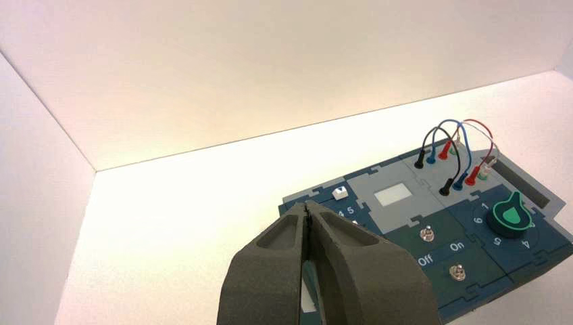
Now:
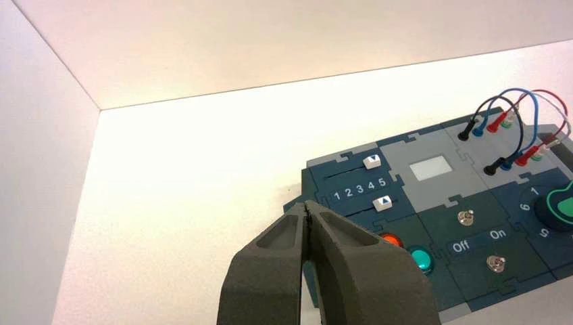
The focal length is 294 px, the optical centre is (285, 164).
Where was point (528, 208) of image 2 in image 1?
[480, 221]
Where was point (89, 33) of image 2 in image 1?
[89, 104]
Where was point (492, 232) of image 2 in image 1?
[452, 245]
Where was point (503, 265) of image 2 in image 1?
[464, 273]
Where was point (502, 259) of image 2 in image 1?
[462, 268]
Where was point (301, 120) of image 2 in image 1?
[279, 165]
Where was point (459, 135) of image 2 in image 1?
[415, 164]
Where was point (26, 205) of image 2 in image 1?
[22, 259]
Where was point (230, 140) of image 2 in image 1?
[216, 188]
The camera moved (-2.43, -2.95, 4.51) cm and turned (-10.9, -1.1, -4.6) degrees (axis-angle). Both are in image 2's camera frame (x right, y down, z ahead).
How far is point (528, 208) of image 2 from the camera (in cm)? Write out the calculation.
Same point in image 1: (480, 221)
Lens distortion: small
With the camera's turn undone = (480, 221) rotated by (10.9, 1.1, 4.6) degrees = (481, 180)
Parallax in x = 481 - 528 = -47 px
Pixels from centre = 481 - 285 = 196 px
Depth = (focal length · move right - pixels from centre · move ahead) / parallax = (294 · (-2.43) - 196 · 4.51) / (-47) = (-714.42 - 883.96) / (-47) = -1598.38 / (-47) = 34.0 cm
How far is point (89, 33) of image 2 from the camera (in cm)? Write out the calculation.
Same point in image 1: (89, 104)
Lens distortion: small
With the camera's turn undone = (89, 104) rotated by (10.9, 1.1, 4.6) degrees = (93, 27)
Parallax in y = 27 - 33 = -6 px, too small to triangulate
Depth by eye ≈ 44.2 cm
